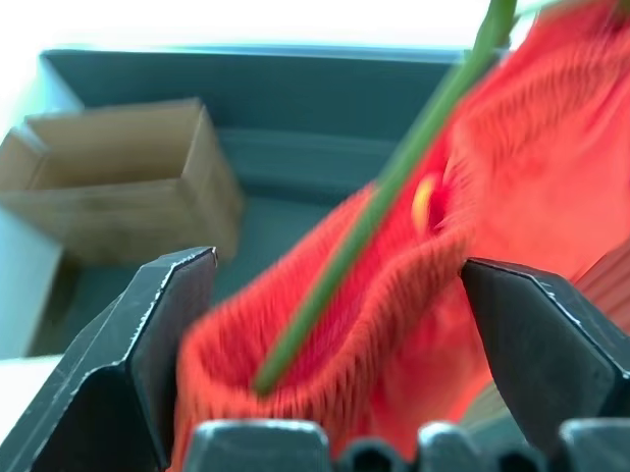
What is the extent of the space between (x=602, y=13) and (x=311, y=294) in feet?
0.370

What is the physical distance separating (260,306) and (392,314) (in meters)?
0.027

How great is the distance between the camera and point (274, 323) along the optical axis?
0.083 metres

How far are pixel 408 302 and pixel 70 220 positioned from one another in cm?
89.6

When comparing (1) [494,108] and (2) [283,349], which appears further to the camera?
(1) [494,108]

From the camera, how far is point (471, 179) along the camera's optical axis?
9.4cm

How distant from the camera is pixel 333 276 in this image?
79 millimetres

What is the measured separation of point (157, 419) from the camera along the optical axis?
6.3 centimetres

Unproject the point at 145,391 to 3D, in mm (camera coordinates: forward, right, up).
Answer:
(60, -26, -24)

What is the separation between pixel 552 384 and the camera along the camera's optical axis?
0.071m

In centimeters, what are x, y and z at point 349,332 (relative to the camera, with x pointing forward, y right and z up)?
(7.8, 0.7, -1.9)

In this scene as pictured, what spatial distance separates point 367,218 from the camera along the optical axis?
0.267 feet

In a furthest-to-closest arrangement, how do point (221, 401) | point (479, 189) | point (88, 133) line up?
point (88, 133)
point (479, 189)
point (221, 401)

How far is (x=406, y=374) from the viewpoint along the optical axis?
9.1 centimetres

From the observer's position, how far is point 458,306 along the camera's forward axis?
0.094 m

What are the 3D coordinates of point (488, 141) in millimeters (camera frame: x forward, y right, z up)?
(104, 45, 25)

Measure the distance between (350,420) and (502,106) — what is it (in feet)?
0.279

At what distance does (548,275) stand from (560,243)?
5.6 cm

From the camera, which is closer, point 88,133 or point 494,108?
point 494,108

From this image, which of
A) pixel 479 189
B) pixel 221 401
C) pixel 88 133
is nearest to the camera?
pixel 221 401

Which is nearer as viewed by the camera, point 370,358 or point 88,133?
point 370,358

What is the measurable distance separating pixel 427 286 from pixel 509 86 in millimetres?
60

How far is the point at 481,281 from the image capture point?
0.288 ft
